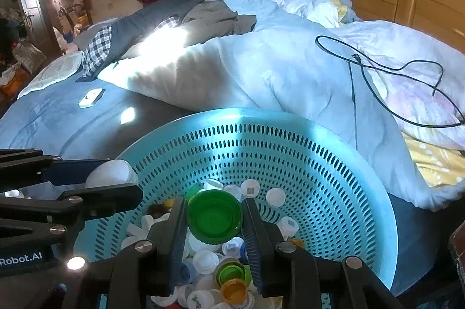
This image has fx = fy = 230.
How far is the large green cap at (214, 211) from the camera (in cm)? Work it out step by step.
Real span: about 3.0 cm
Opposite edges: (214, 189), (214, 244)
Span in pixels = 244 - 189 = 55 px
Distance from the camera = focal length * real span / span in pixels = 230 * 3.0 / 55 = 12.5 cm
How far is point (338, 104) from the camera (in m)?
0.37
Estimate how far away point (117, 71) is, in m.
0.75
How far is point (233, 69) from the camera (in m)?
0.55
